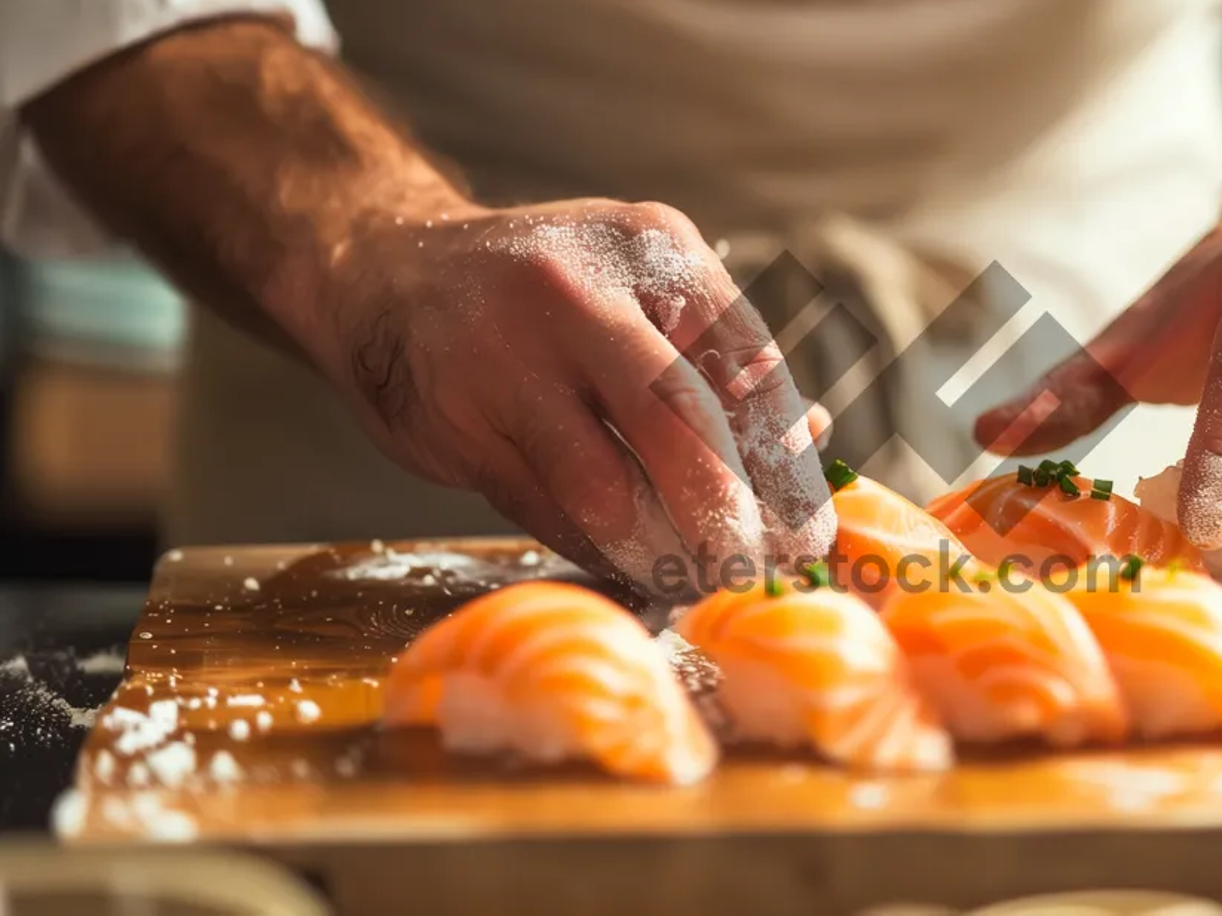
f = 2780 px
1. How distant is the spot at pixel (1182, 370) from the salmon nigiri sushi located at (551, 686) in cm? No need to be exact.
My estimate is 20 cm.
2. Which one's nearer, the spot at pixel (319, 417) or the salmon nigiri sushi located at (551, 686)?
The closer one is the salmon nigiri sushi located at (551, 686).
3. Need depth of the spot at pixel (1040, 501) from the camera. Measure in cm. No need to be exact.
Roughly 67 cm.
